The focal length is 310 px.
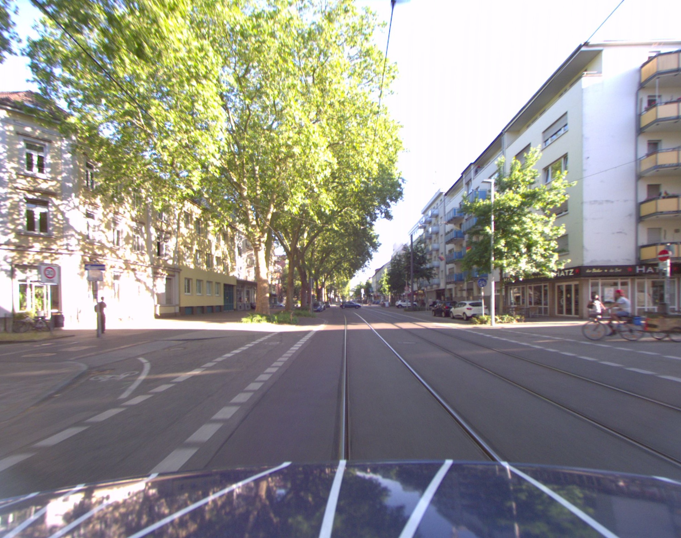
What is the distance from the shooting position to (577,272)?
19610 mm

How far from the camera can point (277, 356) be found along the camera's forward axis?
965 cm

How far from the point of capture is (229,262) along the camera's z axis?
149 feet

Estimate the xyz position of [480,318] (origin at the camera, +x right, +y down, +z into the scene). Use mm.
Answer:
(9057, 3233, 19802)

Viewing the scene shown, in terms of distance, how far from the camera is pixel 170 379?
7016 mm

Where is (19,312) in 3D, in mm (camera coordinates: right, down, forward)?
(-18213, 2517, 17854)

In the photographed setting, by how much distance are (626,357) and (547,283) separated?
17338 millimetres

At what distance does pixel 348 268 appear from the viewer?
3006 inches

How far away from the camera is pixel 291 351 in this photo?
10.5m

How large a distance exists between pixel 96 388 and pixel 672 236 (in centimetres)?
2968

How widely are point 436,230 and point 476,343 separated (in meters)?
41.8

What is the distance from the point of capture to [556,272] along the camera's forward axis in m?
21.7

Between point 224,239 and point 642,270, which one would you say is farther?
point 224,239

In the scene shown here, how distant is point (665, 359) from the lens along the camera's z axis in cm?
760

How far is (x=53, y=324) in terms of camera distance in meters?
17.8

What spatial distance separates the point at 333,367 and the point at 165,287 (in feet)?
88.7

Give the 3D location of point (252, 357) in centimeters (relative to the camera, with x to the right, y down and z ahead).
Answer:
(-270, 276, 951)

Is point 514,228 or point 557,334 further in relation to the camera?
point 514,228

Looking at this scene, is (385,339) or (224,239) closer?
(385,339)

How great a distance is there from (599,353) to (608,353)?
215 millimetres

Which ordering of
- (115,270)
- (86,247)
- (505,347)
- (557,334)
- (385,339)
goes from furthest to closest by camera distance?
(115,270) > (86,247) > (557,334) > (385,339) > (505,347)

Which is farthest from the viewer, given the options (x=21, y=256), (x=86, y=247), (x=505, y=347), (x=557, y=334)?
(x=86, y=247)

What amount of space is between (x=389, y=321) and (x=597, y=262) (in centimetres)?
1369
